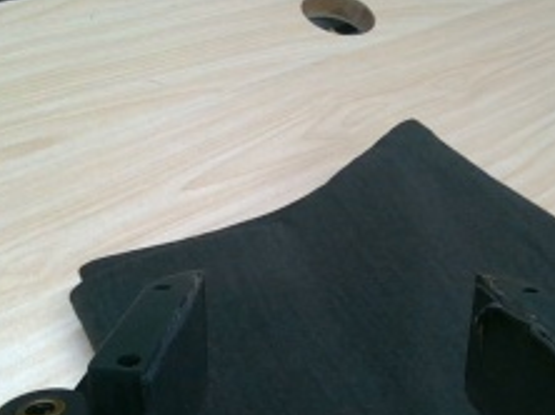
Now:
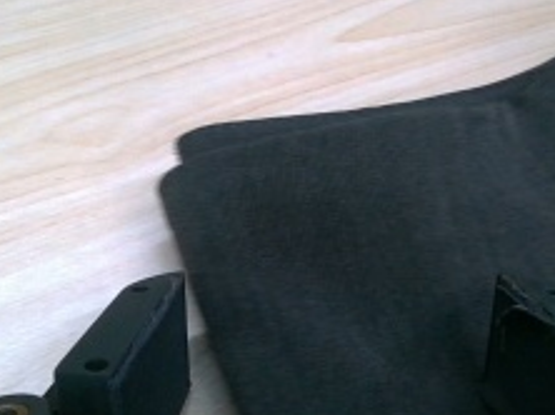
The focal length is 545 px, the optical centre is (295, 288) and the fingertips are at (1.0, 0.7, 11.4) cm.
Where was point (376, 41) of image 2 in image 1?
[208, 187]
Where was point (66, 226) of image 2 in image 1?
[18, 325]
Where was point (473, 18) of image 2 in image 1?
[273, 164]
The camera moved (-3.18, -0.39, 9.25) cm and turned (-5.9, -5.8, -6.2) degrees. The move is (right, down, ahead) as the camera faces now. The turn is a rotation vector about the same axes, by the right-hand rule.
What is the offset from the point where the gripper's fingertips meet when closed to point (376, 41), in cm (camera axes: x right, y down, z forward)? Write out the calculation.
Match in image 1: (208, 187)
Lens distortion: small
With the camera's turn undone = (208, 187) rotated by (5.9, 5.8, 6.2) degrees = (277, 123)
Parallax in x = 277 - 376 = -99 px
Pixels from centre = 277 - 295 = -18 px
Depth = (focal length × move right - pixels from centre × move ahead) / parallax = (545 × (-3.18) - (-18) × 9.25) / (-99) = (-1733.1 - (-166.5)) / (-99) = -1566.6 / (-99) = 15.8 cm
Right of the camera = (x - centre x) × depth / focal length = (376 - 295) × 15.8 / 545 = 2.3 cm
Down from the camera = (y - centre y) × depth / focal length = (41 - 288) × 15.8 / 545 = -7.2 cm
Offset = (right, down, depth) - fingertips = (2.3, -7.2, 15.8) - (1.0, 0.7, 11.4) = (1.3, -7.9, 4.4) cm
Would the fingertips close on that exact spot? no
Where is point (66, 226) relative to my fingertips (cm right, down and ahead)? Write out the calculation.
Match in image 1: (18, 325)
Lens distortion: small
With the camera's turn undone = (18, 325) rotated by (5.9, 5.8, 6.2) degrees = (85, 243)
Parallax in x = 85 - 66 = 19 px
Pixels from centre = 85 - 295 = -210 px
Depth = (focal length × move right - pixels from centre × move ahead) / parallax = (545 × (-3.18) - (-210) × 9.25) / 19 = (-1733.1 - (-1942.5)) / 19 = 209.4 / 19 = 11.0 cm
Right of the camera = (x - centre x) × depth / focal length = (66 - 295) × 11.0 / 545 = -4.6 cm
Down from the camera = (y - centre y) × depth / focal length = (226 - 288) × 11.0 / 545 = -1.3 cm
Offset = (right, down, depth) - fingertips = (-4.6, -1.3, 11.0) - (1.0, 0.7, 11.4) = (-5.6, -2.0, -0.4) cm
Would the fingertips close on that exact spot? no
